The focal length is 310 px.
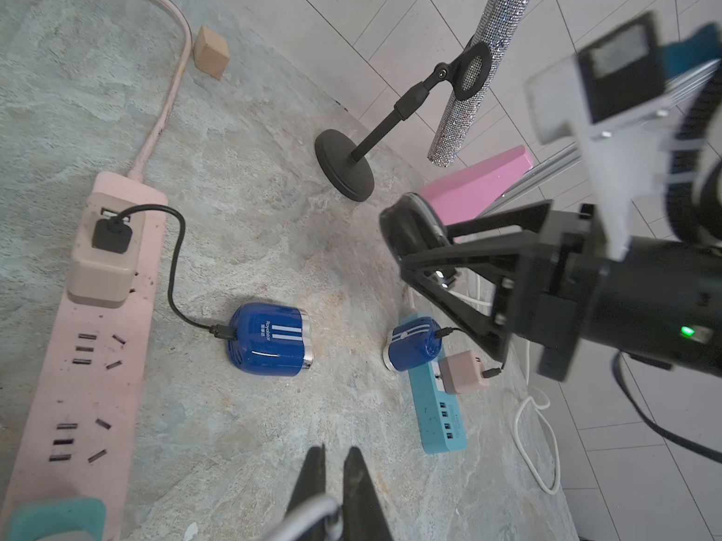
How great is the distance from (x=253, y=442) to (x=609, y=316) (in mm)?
232

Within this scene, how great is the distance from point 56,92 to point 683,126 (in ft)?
1.231

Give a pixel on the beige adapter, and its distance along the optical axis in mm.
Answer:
[101,264], 137 mm

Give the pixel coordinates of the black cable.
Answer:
(177, 259)

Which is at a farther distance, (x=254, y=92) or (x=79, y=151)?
(x=254, y=92)

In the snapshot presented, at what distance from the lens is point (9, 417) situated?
13.3cm

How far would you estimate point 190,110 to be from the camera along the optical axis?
0.313 metres

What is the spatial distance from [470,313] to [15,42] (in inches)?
14.26

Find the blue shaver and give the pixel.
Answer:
[265, 339]

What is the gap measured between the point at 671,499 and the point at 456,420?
1.733ft

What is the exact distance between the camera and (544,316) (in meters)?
0.157

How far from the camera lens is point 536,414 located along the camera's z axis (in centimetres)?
67.3

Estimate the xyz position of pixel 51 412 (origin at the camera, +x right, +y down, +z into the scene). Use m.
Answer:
(-0.156, 0.067, 0.143)

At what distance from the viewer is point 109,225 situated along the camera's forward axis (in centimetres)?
13.4

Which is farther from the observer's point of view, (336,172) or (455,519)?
(336,172)

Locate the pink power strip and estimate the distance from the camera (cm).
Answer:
(97, 375), 16.1 cm

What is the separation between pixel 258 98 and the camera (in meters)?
0.411

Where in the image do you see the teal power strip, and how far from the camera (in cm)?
(440, 419), 36.4 cm

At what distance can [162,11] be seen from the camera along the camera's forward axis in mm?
341

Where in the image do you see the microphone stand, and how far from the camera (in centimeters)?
[346, 167], 47.6 centimeters

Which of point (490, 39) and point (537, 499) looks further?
point (537, 499)

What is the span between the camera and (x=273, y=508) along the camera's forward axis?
214 millimetres

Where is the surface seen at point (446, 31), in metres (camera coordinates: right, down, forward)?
(0.143, -0.383, 0.564)
